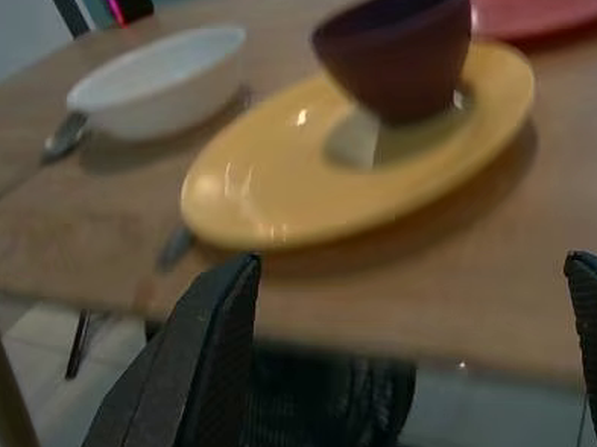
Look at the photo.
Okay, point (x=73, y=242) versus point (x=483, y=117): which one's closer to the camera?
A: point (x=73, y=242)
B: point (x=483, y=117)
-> B
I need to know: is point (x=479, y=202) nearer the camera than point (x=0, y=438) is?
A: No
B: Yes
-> B
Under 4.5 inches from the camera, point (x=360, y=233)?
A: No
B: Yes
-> A
